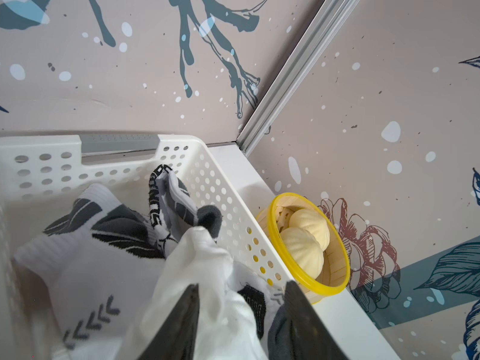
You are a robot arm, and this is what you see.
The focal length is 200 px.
Measured left/right from the fingertips, the white basket located at 27,149 sits 176 mm left.
The white basket located at 27,149 lies ahead of the gripper tips, along the gripper axis, by 96 mm.
